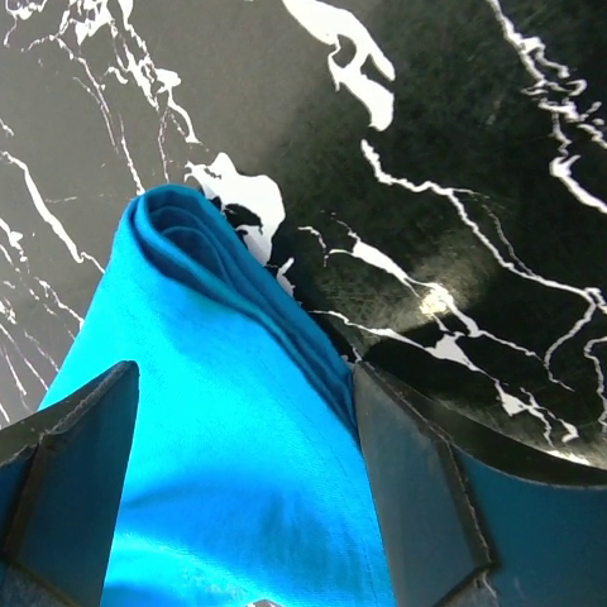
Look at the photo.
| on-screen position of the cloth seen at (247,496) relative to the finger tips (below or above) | Below. |
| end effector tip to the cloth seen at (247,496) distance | 5.5 cm. |
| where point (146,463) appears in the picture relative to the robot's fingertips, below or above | Below. |
